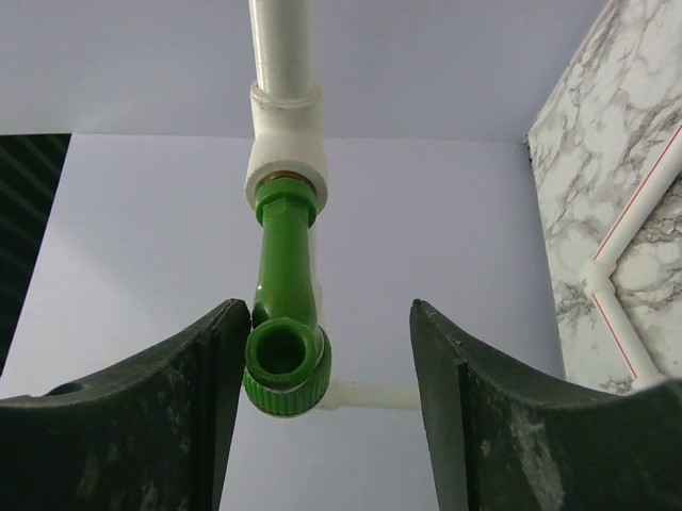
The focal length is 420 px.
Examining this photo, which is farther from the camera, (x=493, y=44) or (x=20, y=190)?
(x=20, y=190)

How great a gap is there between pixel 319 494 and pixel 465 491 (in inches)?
24.33

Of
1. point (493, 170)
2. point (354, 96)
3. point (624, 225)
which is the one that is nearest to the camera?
point (624, 225)

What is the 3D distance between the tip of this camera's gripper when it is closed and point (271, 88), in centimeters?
9.9

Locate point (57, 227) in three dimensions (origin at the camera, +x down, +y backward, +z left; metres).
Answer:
(-0.058, -0.762, 0.530)

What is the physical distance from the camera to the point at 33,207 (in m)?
2.313

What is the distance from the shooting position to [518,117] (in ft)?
2.618

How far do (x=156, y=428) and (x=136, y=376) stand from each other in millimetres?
11

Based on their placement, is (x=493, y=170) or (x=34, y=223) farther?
(x=34, y=223)

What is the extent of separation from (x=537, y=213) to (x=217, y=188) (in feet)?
2.036

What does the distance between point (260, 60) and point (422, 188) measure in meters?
0.678

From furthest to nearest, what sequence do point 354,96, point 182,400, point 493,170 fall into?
point 493,170
point 354,96
point 182,400

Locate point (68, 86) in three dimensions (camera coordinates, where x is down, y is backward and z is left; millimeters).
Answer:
(-302, -724, 484)

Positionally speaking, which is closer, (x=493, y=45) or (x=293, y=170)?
(x=293, y=170)

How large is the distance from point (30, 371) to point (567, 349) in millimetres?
849

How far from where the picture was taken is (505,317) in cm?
72.8

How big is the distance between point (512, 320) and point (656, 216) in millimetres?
314

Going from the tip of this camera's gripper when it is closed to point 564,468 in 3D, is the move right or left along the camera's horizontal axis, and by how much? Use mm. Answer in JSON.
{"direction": "right", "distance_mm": 33}

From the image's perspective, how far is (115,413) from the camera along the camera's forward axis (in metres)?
0.065

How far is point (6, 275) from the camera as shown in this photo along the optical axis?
2273 mm

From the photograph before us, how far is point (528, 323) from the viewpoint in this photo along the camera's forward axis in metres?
0.725

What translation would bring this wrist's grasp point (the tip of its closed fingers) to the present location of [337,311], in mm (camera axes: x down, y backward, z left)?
(72, -573, 6)

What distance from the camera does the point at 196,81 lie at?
28.06 inches

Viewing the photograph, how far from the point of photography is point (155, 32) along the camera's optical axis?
62.3 centimetres

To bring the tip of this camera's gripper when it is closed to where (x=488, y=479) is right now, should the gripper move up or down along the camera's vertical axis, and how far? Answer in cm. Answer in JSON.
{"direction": "down", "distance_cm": 1.8}

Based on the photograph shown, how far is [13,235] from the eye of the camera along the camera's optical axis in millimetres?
2244

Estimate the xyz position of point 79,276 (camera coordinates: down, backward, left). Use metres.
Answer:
(0.031, -0.728, 0.466)
